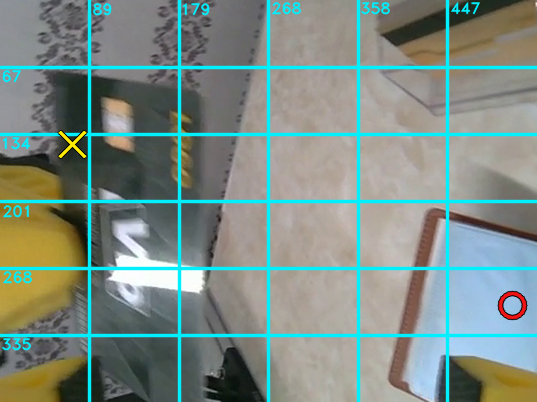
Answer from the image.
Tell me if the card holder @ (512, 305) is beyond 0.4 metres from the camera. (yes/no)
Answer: No.
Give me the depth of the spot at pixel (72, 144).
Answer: 0.122 metres.
